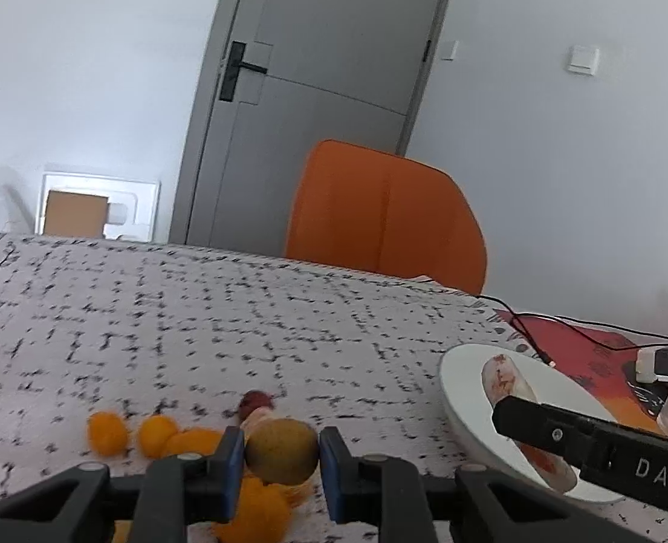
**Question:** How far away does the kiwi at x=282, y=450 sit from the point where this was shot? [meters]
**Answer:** around 0.125 m

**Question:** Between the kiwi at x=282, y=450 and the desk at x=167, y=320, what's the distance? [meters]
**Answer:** around 0.269 m

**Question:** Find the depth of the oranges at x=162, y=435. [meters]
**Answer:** around 0.222 m

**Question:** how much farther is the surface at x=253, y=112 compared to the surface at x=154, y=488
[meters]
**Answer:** around 1.550 m

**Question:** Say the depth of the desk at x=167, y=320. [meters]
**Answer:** around 0.362 m

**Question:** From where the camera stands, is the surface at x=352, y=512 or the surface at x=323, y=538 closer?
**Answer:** the surface at x=352, y=512

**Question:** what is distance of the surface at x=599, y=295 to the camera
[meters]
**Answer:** around 0.962 m

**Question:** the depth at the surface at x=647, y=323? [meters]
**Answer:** around 0.820 m

